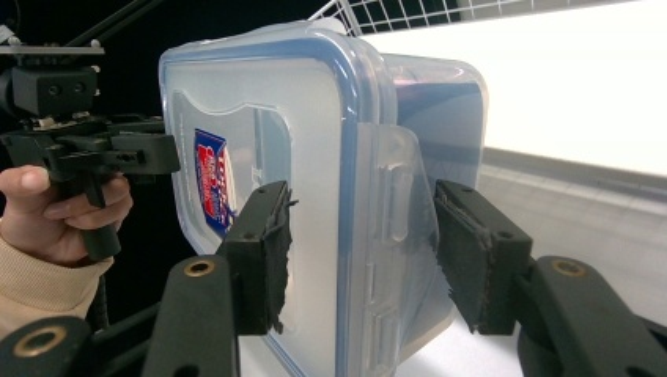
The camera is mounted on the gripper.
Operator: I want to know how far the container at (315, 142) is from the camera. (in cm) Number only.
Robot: 9.0
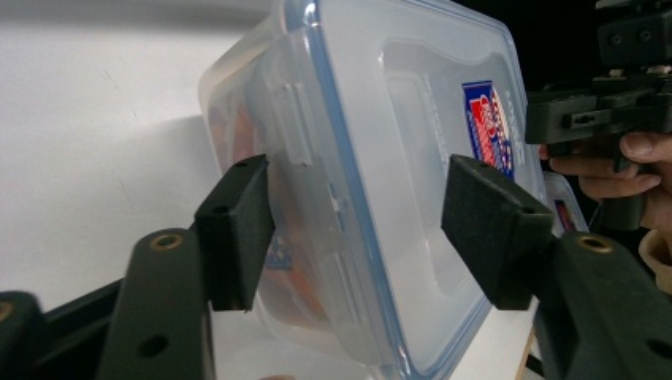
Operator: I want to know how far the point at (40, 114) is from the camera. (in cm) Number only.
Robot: 11.0
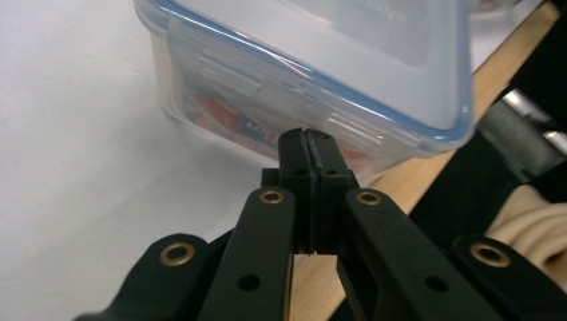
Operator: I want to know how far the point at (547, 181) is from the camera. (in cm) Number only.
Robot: 40.2
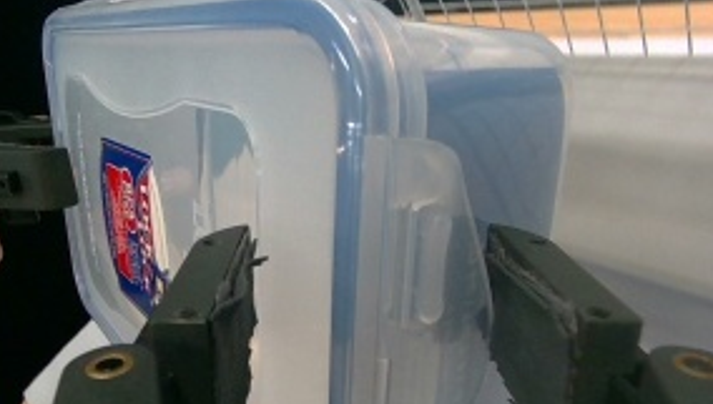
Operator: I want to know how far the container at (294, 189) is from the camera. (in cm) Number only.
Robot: 9.2
